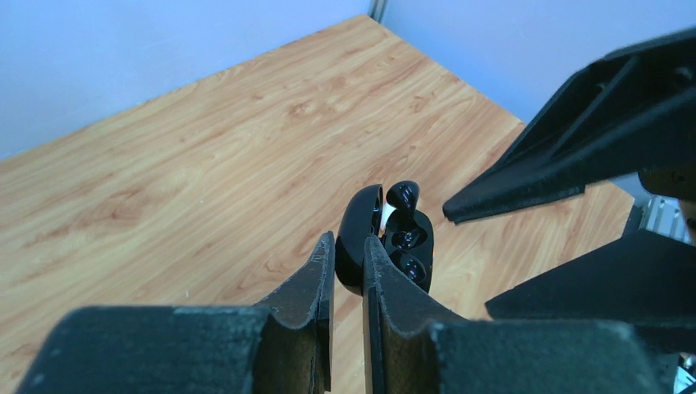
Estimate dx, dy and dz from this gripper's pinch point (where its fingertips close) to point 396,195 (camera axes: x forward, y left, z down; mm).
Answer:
(14, -20, -19)

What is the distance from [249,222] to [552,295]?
0.398 m

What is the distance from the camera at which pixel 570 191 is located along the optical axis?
10.4 centimetres

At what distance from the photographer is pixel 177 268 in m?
0.418

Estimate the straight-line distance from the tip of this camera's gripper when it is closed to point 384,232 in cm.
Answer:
1.8

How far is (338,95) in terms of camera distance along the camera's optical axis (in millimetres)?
655

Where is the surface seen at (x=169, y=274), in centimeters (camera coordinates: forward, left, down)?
(41.1, 21.6, 8.7)

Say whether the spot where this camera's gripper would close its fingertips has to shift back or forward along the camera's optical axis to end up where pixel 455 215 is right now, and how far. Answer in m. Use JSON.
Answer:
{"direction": "back", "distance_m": 0.022}

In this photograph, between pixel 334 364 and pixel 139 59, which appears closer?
pixel 334 364

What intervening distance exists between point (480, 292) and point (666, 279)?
388 mm

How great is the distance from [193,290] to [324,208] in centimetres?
20.0

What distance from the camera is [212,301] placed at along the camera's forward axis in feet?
1.331

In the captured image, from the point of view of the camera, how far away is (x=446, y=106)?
71.3 centimetres

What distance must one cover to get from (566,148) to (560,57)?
0.699m

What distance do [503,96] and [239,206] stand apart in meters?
0.624

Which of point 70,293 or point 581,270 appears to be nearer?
point 581,270

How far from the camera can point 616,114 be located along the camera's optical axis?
113 mm

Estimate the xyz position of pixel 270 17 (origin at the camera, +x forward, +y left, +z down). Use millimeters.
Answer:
(630, 150, -326)

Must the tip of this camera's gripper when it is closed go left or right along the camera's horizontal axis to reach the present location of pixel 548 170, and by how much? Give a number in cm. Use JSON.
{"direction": "right", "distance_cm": 6.2}

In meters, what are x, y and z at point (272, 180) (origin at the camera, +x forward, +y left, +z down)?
(0.518, 0.120, -0.029)

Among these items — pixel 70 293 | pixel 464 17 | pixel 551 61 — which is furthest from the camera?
pixel 464 17

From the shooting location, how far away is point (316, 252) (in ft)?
0.395

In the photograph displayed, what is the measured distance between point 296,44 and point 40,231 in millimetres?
529

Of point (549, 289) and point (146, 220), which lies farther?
point (146, 220)

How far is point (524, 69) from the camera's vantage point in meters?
0.729

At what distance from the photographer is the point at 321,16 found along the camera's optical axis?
73.3cm

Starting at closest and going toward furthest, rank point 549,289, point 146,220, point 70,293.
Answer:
point 549,289 → point 70,293 → point 146,220
